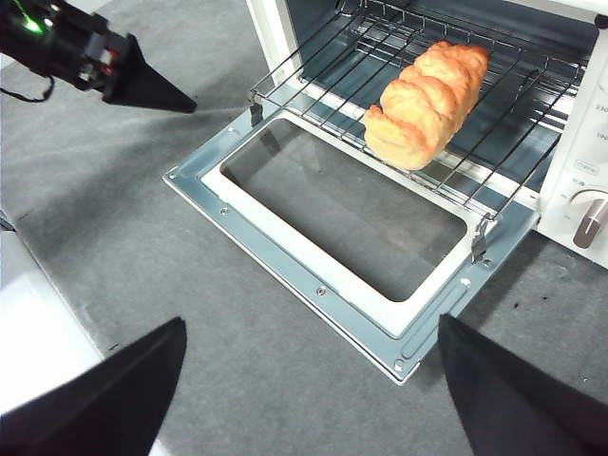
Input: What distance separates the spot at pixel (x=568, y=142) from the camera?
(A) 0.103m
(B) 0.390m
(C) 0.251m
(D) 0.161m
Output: (C)
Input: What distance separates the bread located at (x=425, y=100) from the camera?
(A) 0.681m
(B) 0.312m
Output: (B)
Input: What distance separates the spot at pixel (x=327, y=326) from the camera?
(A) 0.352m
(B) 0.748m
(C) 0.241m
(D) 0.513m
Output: (A)
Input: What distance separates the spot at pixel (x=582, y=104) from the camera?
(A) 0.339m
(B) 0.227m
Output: (B)
